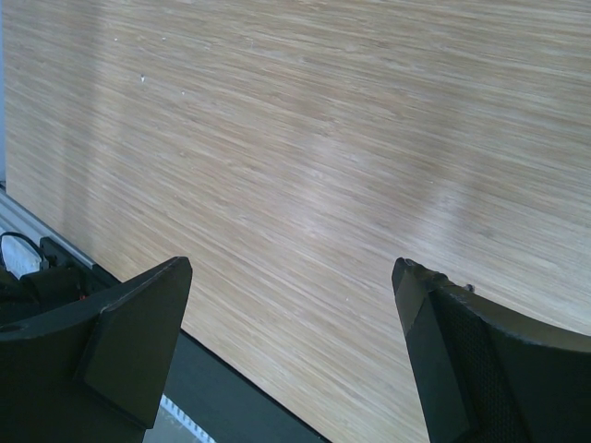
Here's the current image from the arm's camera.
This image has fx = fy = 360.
farther target (the spot at pixel (227, 122), the spot at pixel (552, 240))	The spot at pixel (227, 122)
camera range to the spot at pixel (112, 312)	8.7 centimetres
the spot at pixel (247, 101) camera range	32.9 centimetres
the spot at pixel (257, 155) camera range	33.5 centimetres
depth to the spot at pixel (49, 231)	56.8 centimetres
